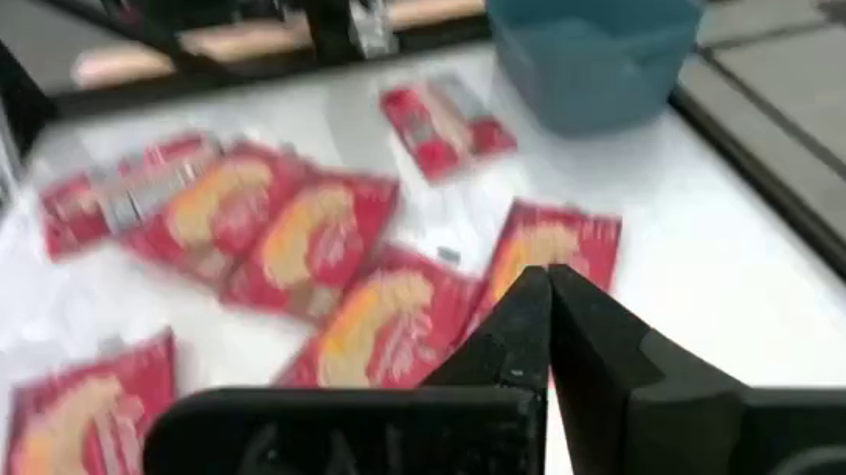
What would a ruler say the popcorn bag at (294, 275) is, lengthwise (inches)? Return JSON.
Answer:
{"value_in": 5.9}
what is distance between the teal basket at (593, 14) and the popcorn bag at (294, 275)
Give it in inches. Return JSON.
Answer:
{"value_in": 20.3}
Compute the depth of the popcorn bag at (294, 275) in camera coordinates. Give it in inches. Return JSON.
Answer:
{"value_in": 16.5}
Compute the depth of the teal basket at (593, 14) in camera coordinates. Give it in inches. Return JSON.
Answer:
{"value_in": 27.1}
